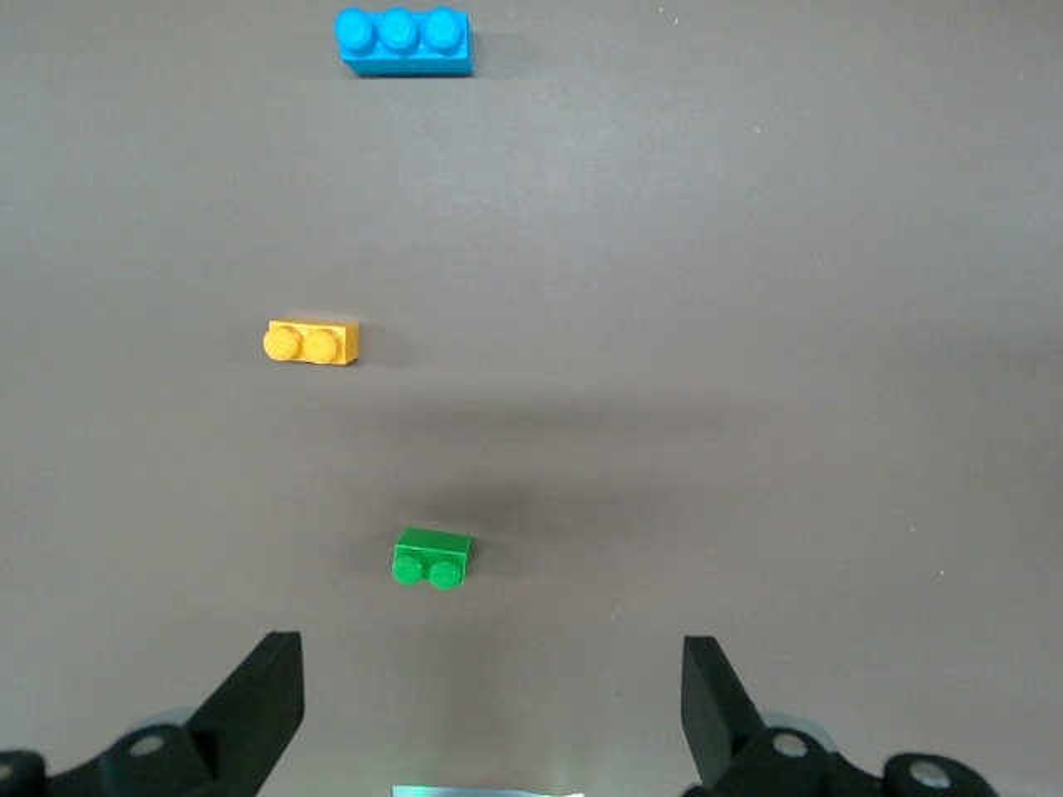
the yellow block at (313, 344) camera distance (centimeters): 51
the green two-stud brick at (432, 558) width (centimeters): 4
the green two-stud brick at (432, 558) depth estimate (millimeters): 544
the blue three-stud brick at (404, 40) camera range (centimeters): 45
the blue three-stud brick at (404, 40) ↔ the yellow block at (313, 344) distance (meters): 0.23
